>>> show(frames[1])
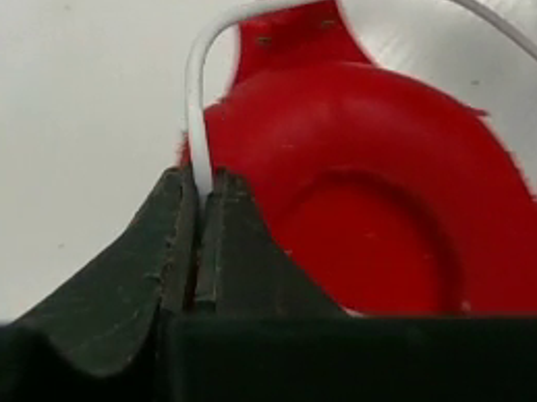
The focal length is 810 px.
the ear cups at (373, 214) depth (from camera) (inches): 6.9
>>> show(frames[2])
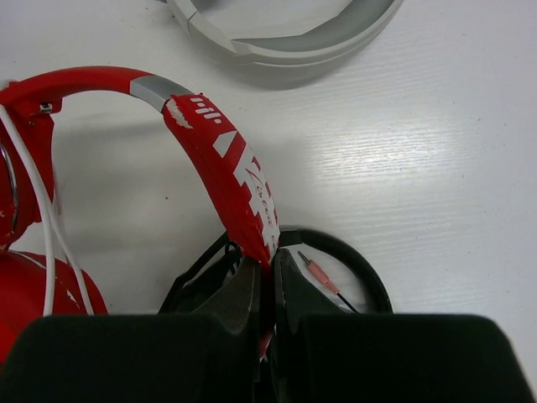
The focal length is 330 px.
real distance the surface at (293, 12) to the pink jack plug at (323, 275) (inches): 8.5
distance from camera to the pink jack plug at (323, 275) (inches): 10.9
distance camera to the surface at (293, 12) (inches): 10.5
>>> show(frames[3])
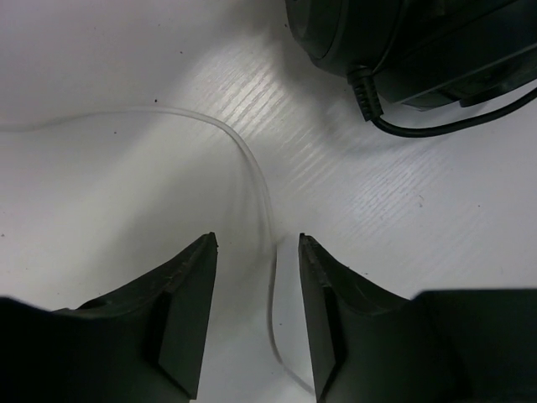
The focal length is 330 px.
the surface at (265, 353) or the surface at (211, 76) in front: surface at (211, 76)
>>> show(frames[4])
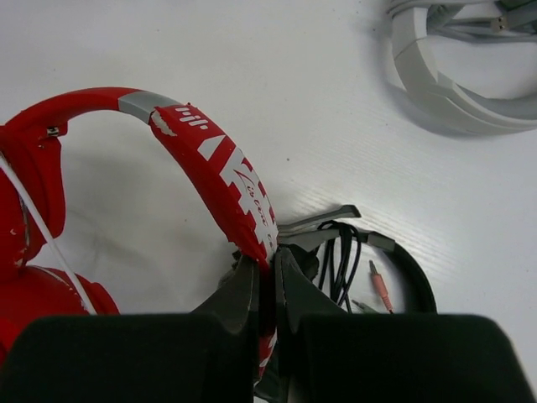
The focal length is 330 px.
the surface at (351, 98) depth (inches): 12.5
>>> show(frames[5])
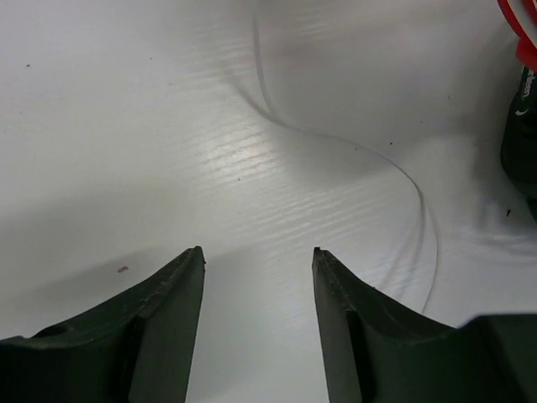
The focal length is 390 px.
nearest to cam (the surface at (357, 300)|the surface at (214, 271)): surface at (357, 300)
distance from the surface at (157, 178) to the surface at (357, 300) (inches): 5.7
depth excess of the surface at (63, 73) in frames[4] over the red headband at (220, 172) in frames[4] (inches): 8.5
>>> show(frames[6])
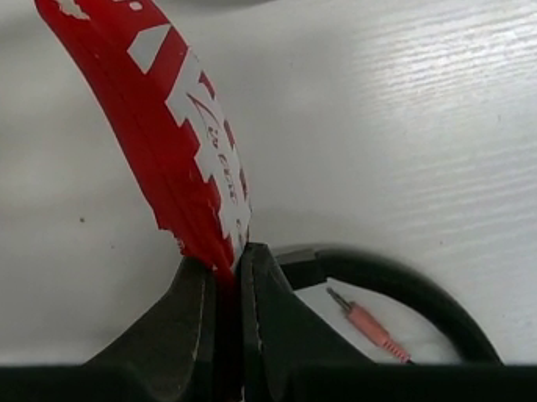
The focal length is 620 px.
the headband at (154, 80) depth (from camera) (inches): 4.3
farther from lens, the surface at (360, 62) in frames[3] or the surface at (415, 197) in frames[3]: surface at (415, 197) in frames[3]
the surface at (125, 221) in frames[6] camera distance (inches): 11.8
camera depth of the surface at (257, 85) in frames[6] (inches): 11.1
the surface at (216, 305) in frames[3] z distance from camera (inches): 6.7
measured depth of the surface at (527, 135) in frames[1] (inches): 14.0
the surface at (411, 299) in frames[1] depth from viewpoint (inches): 7.2
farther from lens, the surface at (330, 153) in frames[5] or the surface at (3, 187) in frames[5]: surface at (330, 153) in frames[5]
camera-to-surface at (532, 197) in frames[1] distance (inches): 6.9
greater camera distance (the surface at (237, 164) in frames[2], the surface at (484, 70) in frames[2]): surface at (484, 70) in frames[2]
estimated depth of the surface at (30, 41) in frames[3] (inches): 5.6
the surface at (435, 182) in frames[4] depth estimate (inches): 12.4
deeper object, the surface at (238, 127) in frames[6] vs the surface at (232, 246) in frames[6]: surface at (238, 127) in frames[6]
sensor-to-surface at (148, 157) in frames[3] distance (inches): 6.1
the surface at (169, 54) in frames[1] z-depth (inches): 14.5
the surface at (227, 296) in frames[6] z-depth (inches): 4.1
